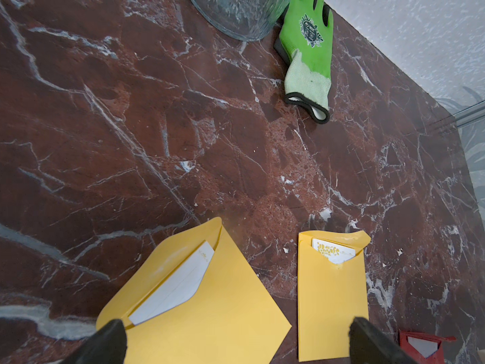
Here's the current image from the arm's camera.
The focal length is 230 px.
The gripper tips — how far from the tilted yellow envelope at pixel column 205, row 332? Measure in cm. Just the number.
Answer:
8.9
